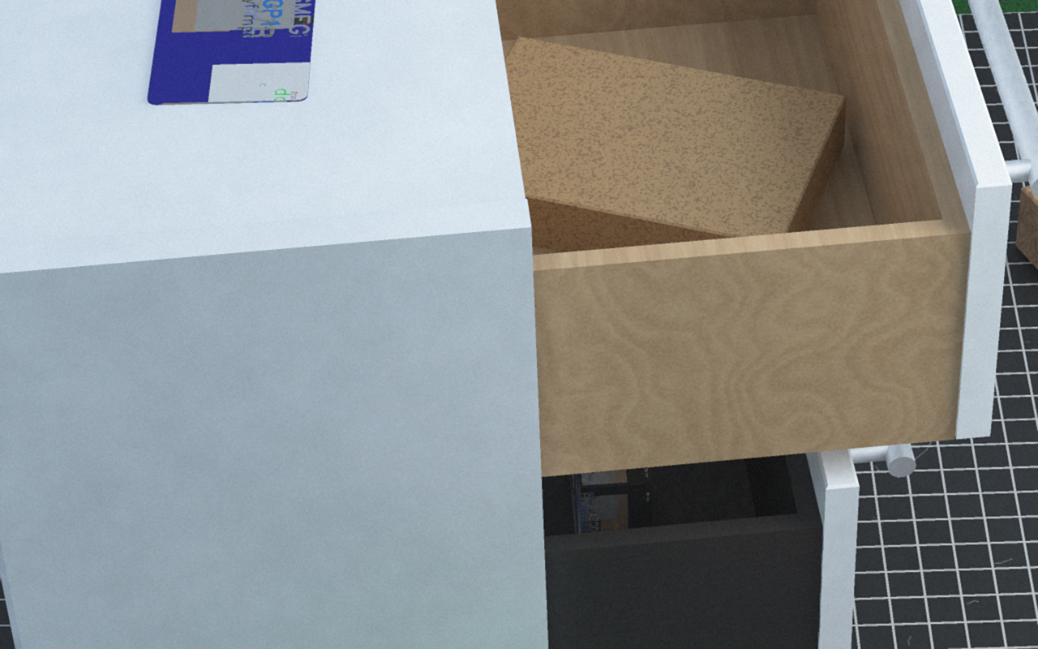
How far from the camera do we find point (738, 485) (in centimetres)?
131.7

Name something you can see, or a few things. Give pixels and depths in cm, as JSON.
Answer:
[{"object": "box", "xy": [663, 149], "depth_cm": 122.8}]

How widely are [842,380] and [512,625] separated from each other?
0.485 ft

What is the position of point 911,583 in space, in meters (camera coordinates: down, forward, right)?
(0.104, 1.297, 0.157)

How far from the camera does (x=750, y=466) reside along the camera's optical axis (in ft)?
4.291

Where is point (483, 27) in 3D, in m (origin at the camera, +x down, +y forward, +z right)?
(-0.102, 1.112, -0.012)

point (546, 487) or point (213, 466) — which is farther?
point (546, 487)

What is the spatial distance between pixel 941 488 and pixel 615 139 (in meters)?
0.220

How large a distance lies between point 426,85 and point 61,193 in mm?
129

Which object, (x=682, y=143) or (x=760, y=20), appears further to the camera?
(x=760, y=20)

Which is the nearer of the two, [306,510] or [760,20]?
[306,510]

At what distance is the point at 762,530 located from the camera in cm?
116.8

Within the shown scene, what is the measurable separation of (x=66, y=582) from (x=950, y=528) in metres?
0.388

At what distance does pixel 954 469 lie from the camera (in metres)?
1.344

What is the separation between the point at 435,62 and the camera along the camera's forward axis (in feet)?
3.605

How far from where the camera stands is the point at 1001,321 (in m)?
1.412

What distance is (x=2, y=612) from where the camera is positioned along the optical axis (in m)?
1.302

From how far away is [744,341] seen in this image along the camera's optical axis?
1.105 m
